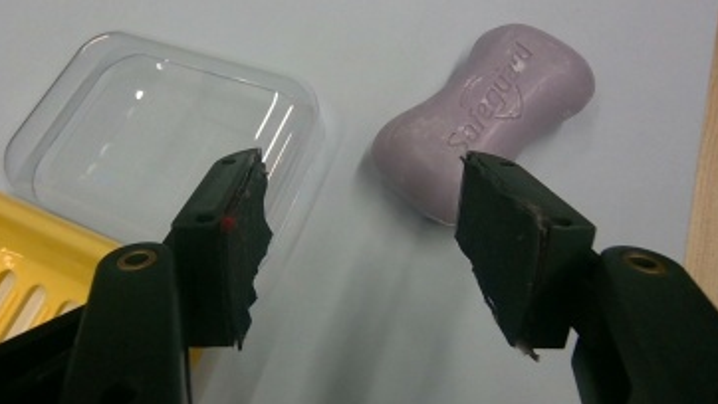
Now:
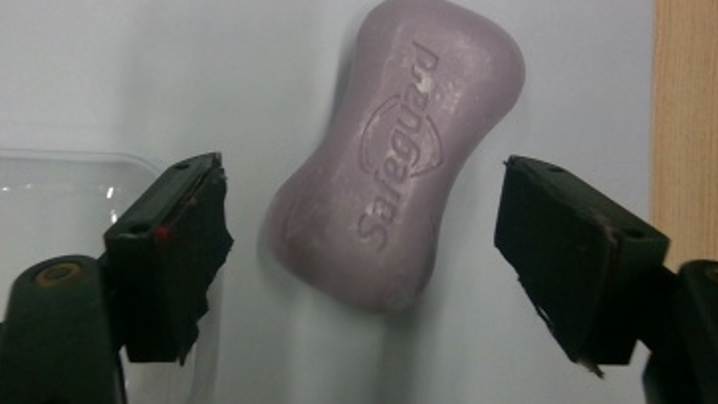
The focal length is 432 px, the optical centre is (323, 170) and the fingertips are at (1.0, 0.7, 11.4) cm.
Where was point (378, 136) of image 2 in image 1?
[477, 89]
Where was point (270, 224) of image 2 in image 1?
[385, 130]
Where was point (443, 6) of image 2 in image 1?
[542, 32]
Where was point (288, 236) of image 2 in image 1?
[395, 136]
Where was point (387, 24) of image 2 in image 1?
[500, 31]
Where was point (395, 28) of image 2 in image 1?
[505, 33]
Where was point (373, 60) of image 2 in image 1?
[485, 49]
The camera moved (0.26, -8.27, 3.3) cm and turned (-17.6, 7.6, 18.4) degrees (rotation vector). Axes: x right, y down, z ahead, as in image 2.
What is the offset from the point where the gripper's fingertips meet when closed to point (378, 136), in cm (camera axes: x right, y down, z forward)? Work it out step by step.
Match in image 1: (477, 89)
Lens distortion: small
Without the rotation = (477, 89) rotated by (17.6, -7.6, -18.4) degrees = (372, -96)
Shift in y = -96 - 136 = -232 px
Pixels from centre = -96 - 170 = -266 px
Depth = (focal length × move down - pixels from centre × move ahead) / shift = (432 × (-8.27) - (-266) × 3.3) / (-232) = (-3572.64 - (-877.8)) / (-232) = -2694.84 / (-232) = 11.6 cm
Right of the camera = (x - centre x) × depth / focal length = (378 - 323) × 11.6 / 432 = 1.5 cm
Down from the camera = (y - centre y) × depth / focal length = (136 - 170) × 11.6 / 432 = -0.9 cm
From the fingertips = (right, down, depth) - fingertips = (1.5, -0.9, 11.6) - (1.0, 0.7, 11.4) = (0.5, -1.6, 0.2) cm
Between the fingers? maybe
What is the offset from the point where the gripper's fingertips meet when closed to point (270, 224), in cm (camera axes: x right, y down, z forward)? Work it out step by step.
Match in image 1: (385, 130)
Lens distortion: small
Without the rotation = (385, 130) rotated by (17.6, -7.6, -18.4) degrees = (291, -19)
Shift in y = -19 - 224 = -243 px
Pixels from centre = -19 - 170 = -189 px
Depth = (focal length × move down - pixels from centre × move ahead) / shift = (432 × (-8.27) - (-189) × 3.3) / (-243) = (-3572.64 - (-623.7)) / (-243) = -2948.94 / (-243) = 12.1 cm
Right of the camera = (x - centre x) × depth / focal length = (270 - 323) × 12.1 / 432 = -1.5 cm
Down from the camera = (y - centre y) × depth / focal length = (224 - 170) × 12.1 / 432 = 1.5 cm
From the fingertips = (right, down, depth) - fingertips = (-1.5, 1.5, 12.1) - (1.0, 0.7, 11.4) = (-2.5, 0.8, 0.7) cm
Between the fingers? maybe
